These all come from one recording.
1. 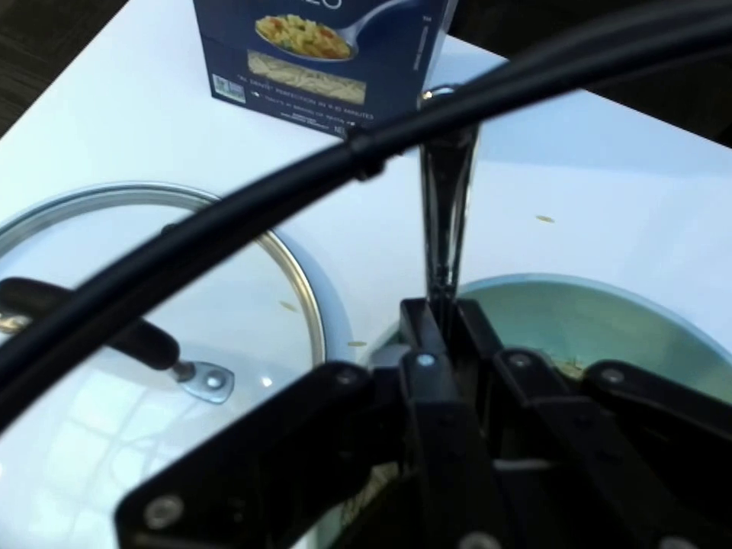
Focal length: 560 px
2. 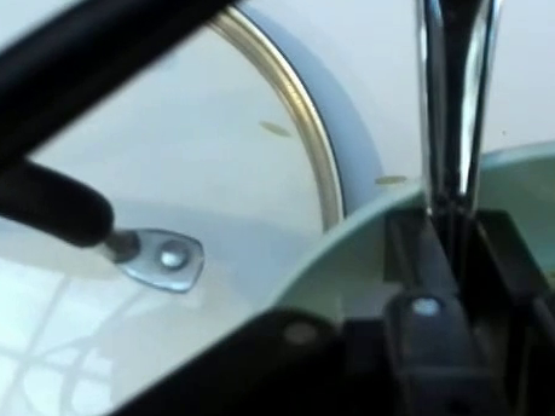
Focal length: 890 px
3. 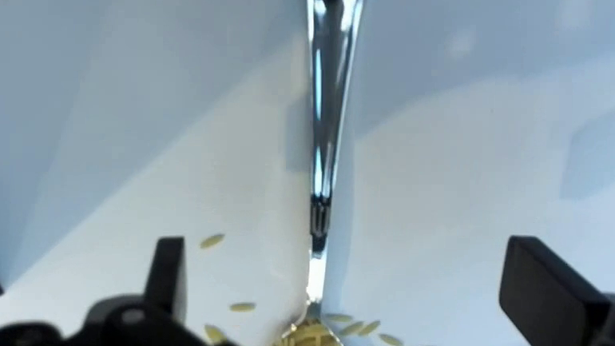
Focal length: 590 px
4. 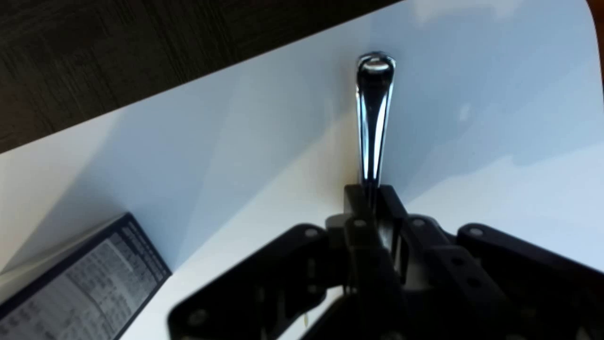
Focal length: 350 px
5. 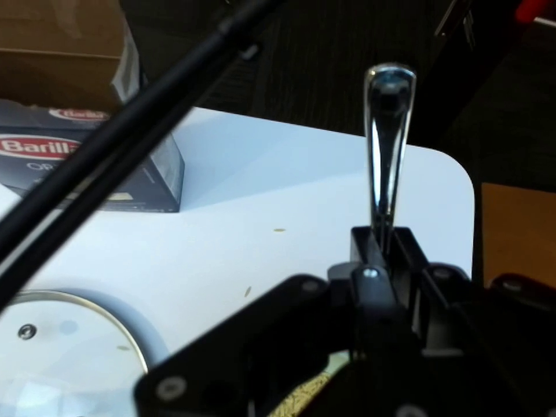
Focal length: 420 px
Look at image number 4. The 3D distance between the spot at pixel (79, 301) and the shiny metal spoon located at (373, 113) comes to 146 mm.
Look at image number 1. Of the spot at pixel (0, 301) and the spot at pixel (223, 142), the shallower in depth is the spot at pixel (0, 301).
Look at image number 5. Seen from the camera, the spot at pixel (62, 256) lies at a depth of 318 mm.
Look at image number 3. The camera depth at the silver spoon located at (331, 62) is 180 mm.
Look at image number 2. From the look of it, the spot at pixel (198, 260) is 209 mm from the camera.
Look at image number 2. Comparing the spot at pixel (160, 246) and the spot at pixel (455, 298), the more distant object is the spot at pixel (160, 246).
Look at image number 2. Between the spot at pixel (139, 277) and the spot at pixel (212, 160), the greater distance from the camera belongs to the spot at pixel (212, 160).
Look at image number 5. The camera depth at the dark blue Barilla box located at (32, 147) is 230 mm.
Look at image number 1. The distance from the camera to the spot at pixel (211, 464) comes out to 93 mm.
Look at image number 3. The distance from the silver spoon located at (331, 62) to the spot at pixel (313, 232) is 55 mm.
